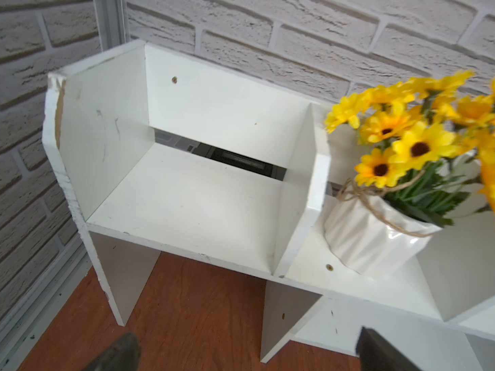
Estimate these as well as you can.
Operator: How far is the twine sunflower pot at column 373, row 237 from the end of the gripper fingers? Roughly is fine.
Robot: around 7 in
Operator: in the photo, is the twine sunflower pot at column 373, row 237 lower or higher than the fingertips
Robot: higher
